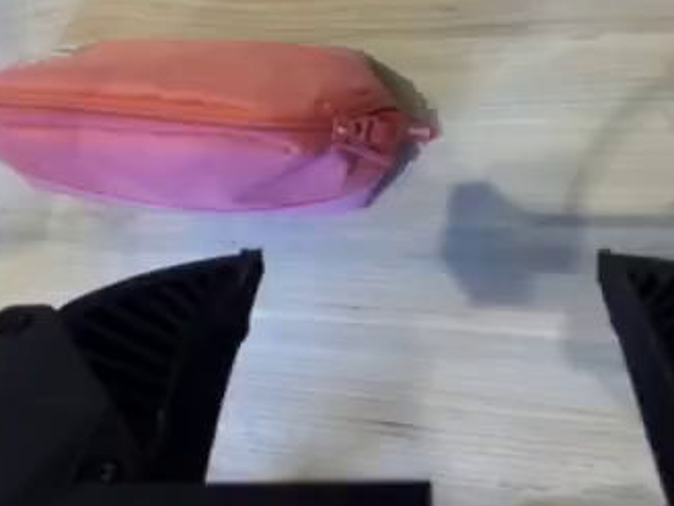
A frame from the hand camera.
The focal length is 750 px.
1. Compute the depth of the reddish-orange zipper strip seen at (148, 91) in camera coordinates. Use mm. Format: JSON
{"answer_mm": 314}
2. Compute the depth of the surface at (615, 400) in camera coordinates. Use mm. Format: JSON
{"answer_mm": 358}
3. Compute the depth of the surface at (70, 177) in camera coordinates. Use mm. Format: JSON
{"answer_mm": 354}
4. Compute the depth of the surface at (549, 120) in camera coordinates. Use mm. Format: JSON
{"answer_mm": 345}
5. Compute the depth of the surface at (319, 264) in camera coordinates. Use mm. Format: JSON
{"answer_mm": 404}
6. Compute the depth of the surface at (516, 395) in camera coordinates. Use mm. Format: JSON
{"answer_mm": 376}
